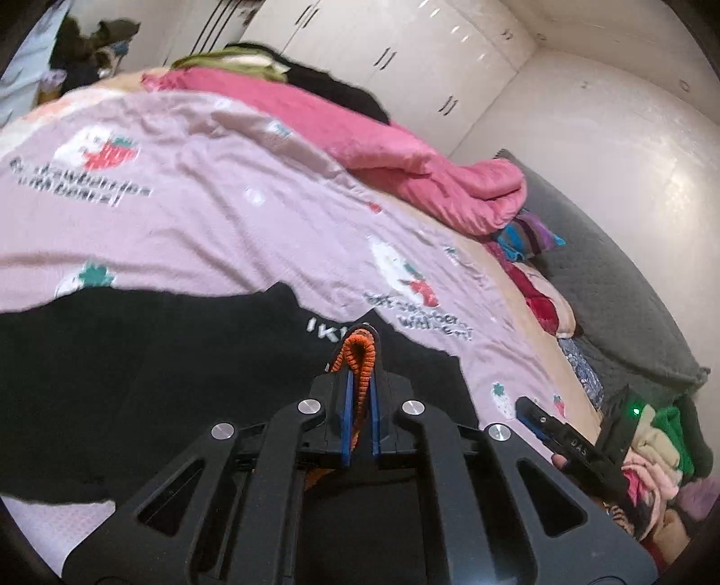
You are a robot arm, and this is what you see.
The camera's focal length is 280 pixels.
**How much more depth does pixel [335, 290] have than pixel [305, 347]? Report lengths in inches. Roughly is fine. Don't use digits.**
four inches

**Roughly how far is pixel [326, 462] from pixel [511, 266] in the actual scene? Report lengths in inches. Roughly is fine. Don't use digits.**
fifty-five inches

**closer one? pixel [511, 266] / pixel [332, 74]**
pixel [511, 266]

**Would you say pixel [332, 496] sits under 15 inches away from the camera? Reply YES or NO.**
YES

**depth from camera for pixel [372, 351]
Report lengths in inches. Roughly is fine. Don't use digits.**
four inches

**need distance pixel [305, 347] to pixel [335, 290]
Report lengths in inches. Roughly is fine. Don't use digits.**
five inches

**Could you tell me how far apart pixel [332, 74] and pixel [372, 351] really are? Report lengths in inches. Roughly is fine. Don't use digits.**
one hundred two inches

